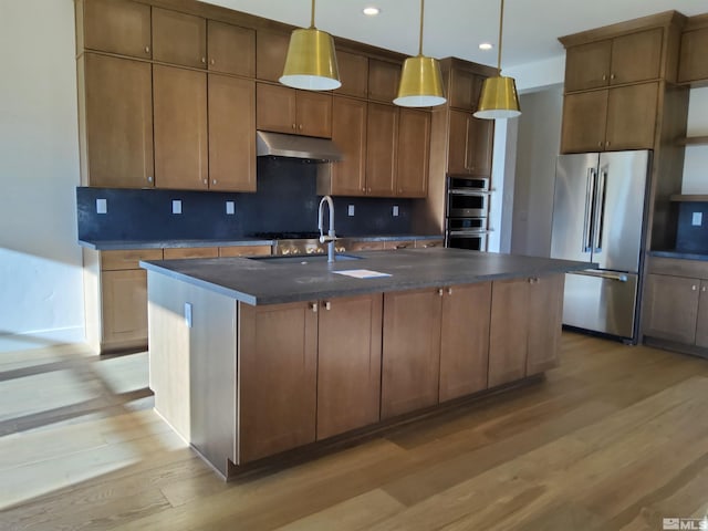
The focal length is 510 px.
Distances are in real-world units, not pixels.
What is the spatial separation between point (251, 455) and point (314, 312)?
67 cm

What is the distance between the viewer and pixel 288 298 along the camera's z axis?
2.04 meters

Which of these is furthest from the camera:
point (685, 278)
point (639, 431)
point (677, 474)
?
point (685, 278)

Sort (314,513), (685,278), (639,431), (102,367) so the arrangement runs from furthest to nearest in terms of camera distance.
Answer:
(685,278) → (102,367) → (639,431) → (314,513)

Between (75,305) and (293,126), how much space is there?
256 centimetres

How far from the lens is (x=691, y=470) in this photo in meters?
2.42

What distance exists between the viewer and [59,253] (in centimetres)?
428

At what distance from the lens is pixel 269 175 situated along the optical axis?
5195 mm

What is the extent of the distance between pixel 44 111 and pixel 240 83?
5.24 feet

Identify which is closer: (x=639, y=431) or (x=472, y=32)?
(x=639, y=431)

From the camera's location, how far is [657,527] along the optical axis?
1976 mm

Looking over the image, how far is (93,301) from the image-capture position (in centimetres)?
414

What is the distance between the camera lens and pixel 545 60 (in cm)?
576

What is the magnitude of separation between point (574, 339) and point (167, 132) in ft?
13.5

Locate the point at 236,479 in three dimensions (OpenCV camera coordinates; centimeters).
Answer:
(-51, 93, 223)

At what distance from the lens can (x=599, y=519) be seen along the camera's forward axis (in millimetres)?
2020

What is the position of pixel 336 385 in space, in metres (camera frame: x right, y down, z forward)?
(-0.08, 0.58, 2.48)

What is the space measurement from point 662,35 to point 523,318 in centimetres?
301

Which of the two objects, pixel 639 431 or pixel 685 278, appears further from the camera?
pixel 685 278

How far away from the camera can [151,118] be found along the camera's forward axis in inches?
166

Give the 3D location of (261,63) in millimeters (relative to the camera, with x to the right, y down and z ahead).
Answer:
(-853, -1865, 4723)

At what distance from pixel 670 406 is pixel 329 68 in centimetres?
290

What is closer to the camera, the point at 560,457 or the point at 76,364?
the point at 560,457
